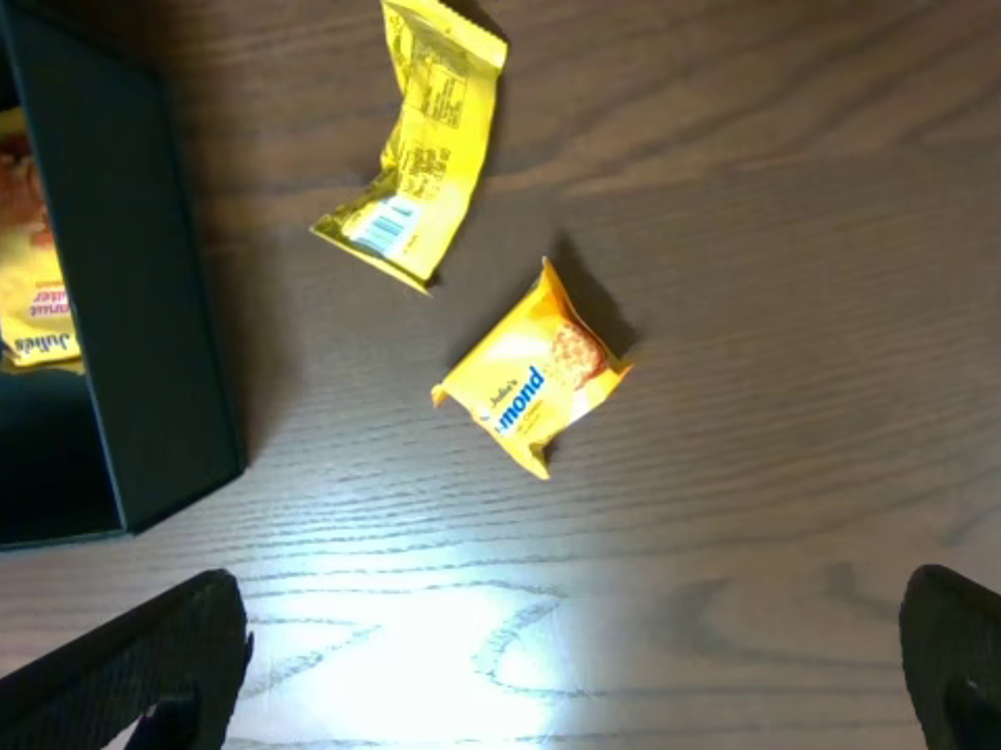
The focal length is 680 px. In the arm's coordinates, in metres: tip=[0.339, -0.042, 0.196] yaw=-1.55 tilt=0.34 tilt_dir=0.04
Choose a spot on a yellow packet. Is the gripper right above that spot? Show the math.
Yellow packet: pixel (539, 373)
Spot straight below the gripper: (568, 415)
Gap right in the image ≈ -0.012 m
Gap up in the image ≈ 0.017 m
Image right, in the arm's axes = (cos(yaw), sin(yaw)) = (cos(-1.55), sin(-1.55)) = (0.021, -1.000)
Image up, in the arm's axes = (-sin(yaw), cos(yaw)) = (1.000, 0.021)
Move = gap right · image right + gap up · image up = -0.012 · (0.021, -1.000) + 0.017 · (1.000, 0.021) = (0.017, 0.012) m
Target = tip + move = (0.339, -0.042) + (0.017, 0.012) = (0.356, -0.030) m
Length of the move = √(0.017² + 0.012²) = 0.021 m
Lined up (within 0.02 m)? 0.021 ≥ 0.02, so no
